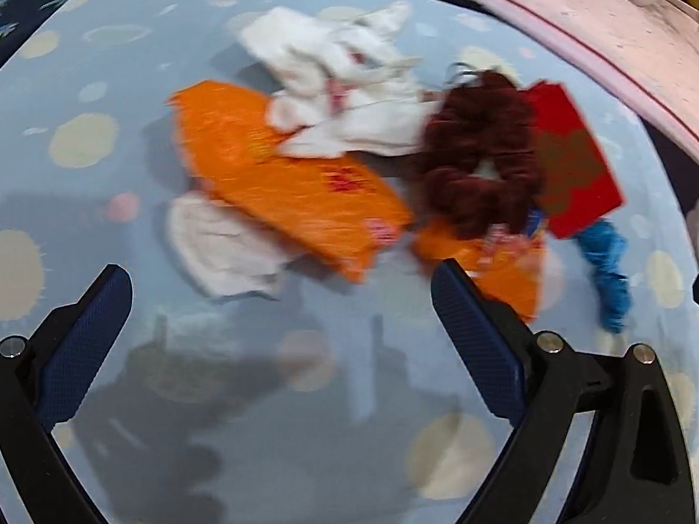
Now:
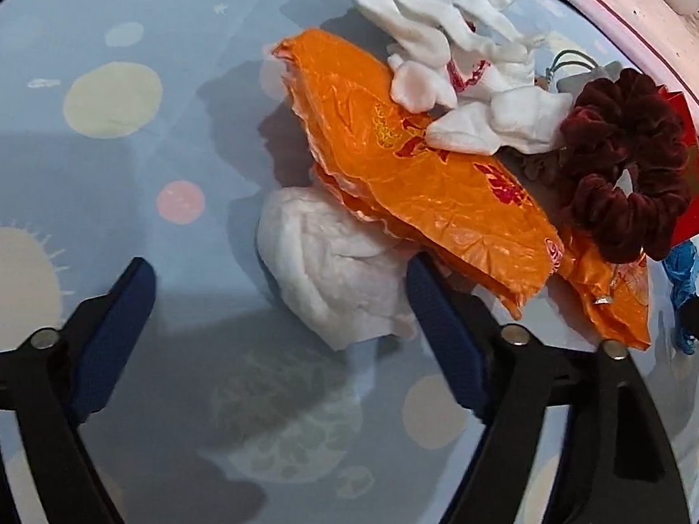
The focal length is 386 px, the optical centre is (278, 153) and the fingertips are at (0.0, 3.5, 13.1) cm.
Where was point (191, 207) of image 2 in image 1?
[130, 210]
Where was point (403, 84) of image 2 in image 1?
[276, 112]
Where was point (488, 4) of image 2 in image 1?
[371, 36]
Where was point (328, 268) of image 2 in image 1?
[204, 242]
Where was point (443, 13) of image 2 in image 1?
[326, 51]
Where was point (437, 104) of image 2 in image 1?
[301, 125]
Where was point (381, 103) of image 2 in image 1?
[256, 129]
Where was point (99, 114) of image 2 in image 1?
[74, 151]
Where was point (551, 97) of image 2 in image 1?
[414, 107]
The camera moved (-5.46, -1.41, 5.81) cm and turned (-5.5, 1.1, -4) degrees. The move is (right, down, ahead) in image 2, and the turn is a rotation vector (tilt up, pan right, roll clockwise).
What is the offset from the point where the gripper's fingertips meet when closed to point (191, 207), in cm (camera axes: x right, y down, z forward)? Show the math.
Same point in image 1: (130, 210)
Lens distortion: too large to triangulate
Depth by eye: about 14.5 cm
Right of the camera: about -3.4 cm
Down from the camera: about 2.1 cm
Offset = (right, down, depth) - fingertips = (-3.4, 2.1, 14.5) - (0.0, 3.5, 13.1) = (-3.4, -1.4, 1.4) cm
Would the fingertips close on that exact spot? no
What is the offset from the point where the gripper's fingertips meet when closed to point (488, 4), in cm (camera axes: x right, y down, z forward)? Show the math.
Same point in image 1: (371, 36)
Lens distortion: too large to triangulate
Depth by eye: about 18.3 cm
Right of the camera: about 11.9 cm
Down from the camera: about -8.5 cm
Offset = (right, down, depth) - fingertips = (11.9, -8.5, 18.3) - (0.0, 3.5, 13.1) = (11.9, -12.0, 5.2) cm
Would the fingertips close on that exact spot? no
